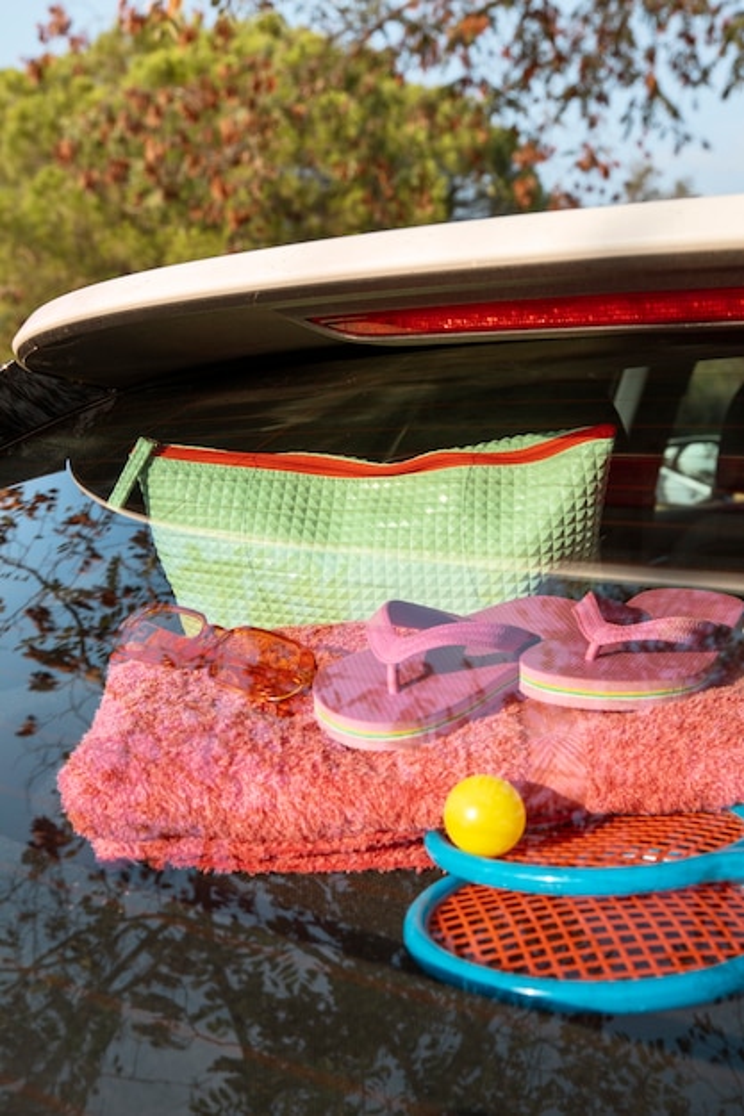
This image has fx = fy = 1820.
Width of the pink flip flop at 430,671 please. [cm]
The pink flip flop at 430,671: about 9.4 centimeters.

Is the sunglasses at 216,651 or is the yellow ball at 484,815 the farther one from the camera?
Farther: the sunglasses

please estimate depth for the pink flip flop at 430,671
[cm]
Depth: 124.6 centimeters.

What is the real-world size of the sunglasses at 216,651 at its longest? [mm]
It's 146 millimeters long.

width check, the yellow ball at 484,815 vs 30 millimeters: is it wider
Yep

